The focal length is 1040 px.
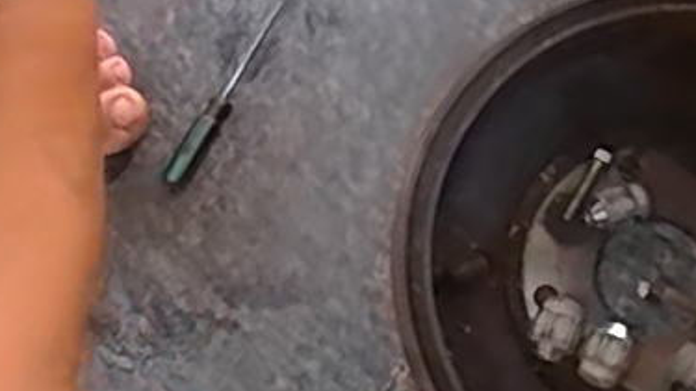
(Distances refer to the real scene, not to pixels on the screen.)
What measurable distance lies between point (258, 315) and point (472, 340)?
10.9 cm

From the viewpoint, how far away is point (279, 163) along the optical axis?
0.54 m

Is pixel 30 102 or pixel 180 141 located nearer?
pixel 30 102

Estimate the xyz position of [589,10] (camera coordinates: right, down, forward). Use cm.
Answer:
(11.6, -9.0, 50.4)

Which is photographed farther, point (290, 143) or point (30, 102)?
point (290, 143)

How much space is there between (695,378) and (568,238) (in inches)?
3.59

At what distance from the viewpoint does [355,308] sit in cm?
53.1

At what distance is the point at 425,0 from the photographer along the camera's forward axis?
1.847 ft

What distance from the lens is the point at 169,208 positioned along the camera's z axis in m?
0.54

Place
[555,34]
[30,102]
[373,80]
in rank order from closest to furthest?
[30,102]
[555,34]
[373,80]

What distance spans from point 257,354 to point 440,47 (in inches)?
7.48

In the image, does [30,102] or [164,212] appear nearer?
[30,102]

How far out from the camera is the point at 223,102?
54.9cm

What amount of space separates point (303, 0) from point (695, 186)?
0.23 meters

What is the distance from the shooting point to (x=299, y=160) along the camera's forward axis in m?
0.54

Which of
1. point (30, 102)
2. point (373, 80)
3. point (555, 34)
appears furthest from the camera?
point (373, 80)

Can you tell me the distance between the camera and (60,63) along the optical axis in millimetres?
329

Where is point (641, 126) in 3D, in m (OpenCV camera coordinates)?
(0.151, -0.035, 0.540)

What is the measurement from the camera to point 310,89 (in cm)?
54.8

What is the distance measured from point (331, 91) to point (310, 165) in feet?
0.14

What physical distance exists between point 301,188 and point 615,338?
6.80 inches

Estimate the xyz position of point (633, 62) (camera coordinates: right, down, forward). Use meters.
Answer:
(0.144, -0.068, 0.529)

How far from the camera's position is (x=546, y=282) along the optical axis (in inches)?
21.13
